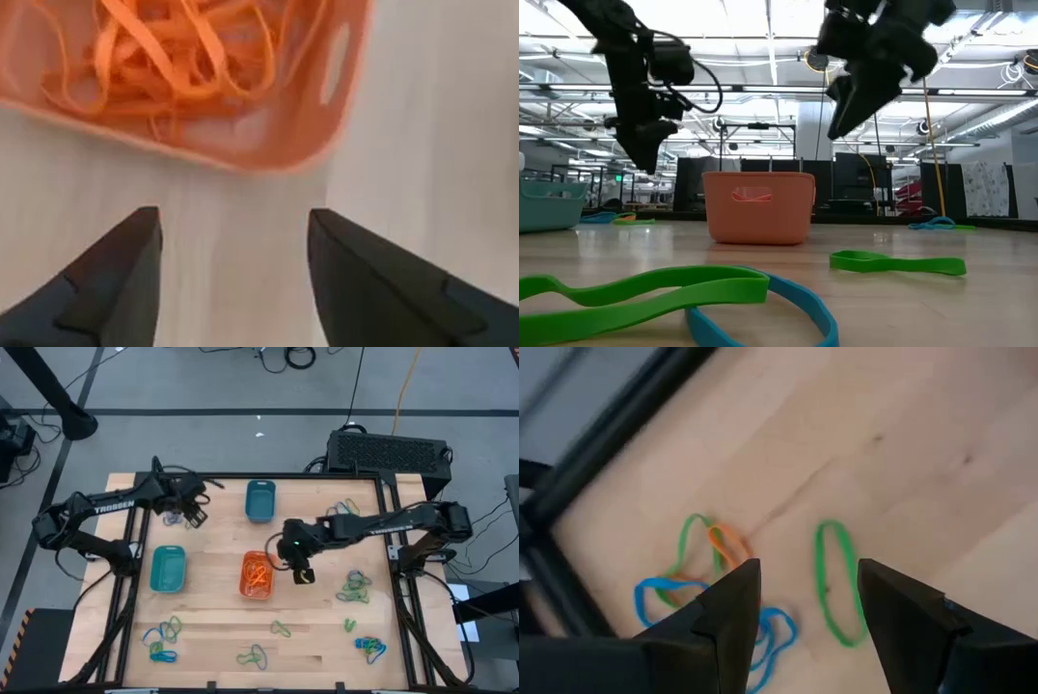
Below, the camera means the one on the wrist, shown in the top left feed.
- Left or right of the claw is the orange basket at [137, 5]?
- left
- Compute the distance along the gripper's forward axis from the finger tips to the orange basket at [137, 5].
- approx. 0.124 m
